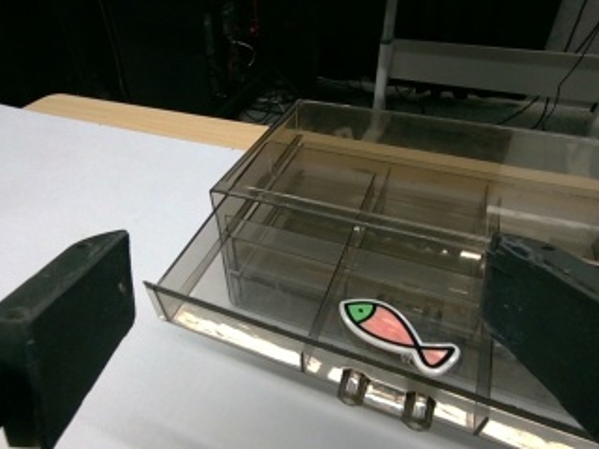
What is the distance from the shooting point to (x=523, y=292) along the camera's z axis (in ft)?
0.278

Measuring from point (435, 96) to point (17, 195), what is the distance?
6.647 feet

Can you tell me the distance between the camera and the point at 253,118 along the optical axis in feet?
6.216

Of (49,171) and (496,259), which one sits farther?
(49,171)

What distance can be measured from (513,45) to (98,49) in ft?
5.486

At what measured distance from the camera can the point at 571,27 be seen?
1696 mm

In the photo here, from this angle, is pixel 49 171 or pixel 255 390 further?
pixel 49 171

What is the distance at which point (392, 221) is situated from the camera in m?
0.203

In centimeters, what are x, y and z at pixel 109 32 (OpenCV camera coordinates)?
(-70.5, -71.4, 145.6)

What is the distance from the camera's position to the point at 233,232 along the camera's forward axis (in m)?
0.238

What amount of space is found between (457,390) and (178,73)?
67.16 inches

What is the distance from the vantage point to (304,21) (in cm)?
172.6

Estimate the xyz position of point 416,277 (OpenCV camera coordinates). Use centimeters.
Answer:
(5.8, 2.7, 20.8)

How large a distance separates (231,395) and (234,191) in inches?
4.85

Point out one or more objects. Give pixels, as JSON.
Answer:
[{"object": "smoky translucent plastic drawer box", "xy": [437, 197]}]

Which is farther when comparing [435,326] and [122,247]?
[435,326]

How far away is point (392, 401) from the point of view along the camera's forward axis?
0.517 ft

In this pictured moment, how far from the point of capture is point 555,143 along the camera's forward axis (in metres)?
0.259
